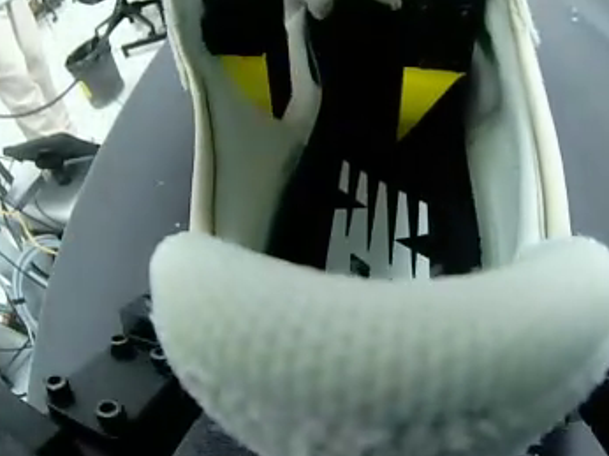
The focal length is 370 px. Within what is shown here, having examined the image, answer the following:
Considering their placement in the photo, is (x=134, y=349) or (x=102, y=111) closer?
(x=134, y=349)

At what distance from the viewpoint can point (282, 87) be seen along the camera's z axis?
13.3 cm

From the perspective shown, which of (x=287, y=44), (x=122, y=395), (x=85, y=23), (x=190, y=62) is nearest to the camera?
(x=122, y=395)

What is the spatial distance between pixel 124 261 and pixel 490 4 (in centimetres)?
18.8

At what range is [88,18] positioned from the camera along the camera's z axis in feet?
6.829

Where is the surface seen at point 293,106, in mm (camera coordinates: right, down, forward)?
(-5, -47, 141)

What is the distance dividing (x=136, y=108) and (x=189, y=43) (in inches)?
6.07

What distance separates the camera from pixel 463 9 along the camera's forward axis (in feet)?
0.290

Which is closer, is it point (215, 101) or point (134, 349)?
point (134, 349)

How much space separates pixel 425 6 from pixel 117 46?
7.622 feet

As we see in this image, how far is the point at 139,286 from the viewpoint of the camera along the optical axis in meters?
0.161

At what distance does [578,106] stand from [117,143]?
28.5 cm

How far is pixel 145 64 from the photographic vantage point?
5.630 feet

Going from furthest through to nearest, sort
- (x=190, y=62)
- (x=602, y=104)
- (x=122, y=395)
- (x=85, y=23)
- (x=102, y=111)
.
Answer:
1. (x=85, y=23)
2. (x=102, y=111)
3. (x=602, y=104)
4. (x=190, y=62)
5. (x=122, y=395)

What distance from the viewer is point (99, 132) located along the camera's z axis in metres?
1.460

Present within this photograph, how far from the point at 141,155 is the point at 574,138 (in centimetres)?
24.4

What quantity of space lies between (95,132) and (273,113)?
5.438 feet

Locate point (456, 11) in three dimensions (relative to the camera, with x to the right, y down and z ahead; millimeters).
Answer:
(43, -63, 89)

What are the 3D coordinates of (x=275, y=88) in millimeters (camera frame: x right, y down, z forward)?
(-12, -50, 129)

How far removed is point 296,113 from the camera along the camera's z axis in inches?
5.60

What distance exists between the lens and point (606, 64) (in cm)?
17.1

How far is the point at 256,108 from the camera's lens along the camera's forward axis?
5.10 inches

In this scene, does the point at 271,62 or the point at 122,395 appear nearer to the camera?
the point at 122,395
